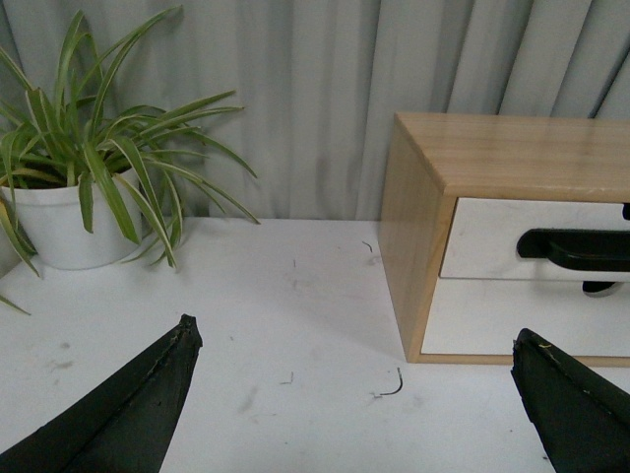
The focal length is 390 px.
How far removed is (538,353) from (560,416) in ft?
0.04

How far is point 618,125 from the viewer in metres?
0.52

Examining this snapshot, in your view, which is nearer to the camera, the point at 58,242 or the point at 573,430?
the point at 573,430

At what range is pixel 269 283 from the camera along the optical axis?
1.781 ft

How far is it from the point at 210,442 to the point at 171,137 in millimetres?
443

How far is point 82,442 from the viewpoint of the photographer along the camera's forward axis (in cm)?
6.2

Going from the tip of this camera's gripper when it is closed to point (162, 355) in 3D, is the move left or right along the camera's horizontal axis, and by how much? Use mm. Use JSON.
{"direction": "left", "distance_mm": 41}

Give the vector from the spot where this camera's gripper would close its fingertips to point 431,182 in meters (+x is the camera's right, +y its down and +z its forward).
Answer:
(0.097, -0.075, 0.254)

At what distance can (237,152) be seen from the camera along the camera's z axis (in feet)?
2.07

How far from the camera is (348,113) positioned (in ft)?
1.95

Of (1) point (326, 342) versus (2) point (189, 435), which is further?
(1) point (326, 342)

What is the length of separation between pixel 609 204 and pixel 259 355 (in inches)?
14.21

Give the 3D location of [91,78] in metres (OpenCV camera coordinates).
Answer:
(-0.321, -0.235, 0.559)

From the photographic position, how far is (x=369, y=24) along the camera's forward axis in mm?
527

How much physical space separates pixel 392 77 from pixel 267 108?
18.9cm

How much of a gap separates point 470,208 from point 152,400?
0.983 ft

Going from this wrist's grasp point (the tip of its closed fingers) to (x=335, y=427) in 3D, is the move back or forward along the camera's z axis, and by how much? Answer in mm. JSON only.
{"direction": "forward", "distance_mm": 258}

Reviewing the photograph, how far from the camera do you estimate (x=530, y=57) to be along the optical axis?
1.750ft

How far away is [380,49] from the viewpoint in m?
0.53

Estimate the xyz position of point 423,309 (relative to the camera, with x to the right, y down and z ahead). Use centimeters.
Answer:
(10.6, 6.6, 38.3)

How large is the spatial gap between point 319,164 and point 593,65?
41.0 centimetres

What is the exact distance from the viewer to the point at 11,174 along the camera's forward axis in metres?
0.45

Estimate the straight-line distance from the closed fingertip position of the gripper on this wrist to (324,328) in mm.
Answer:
379

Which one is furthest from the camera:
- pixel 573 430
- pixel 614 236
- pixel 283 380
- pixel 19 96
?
pixel 19 96

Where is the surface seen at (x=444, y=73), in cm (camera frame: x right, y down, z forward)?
(18.6, -24.2, 55.9)

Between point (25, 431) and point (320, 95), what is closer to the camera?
point (25, 431)

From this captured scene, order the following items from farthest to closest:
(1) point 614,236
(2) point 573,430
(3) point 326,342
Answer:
(3) point 326,342 > (1) point 614,236 > (2) point 573,430
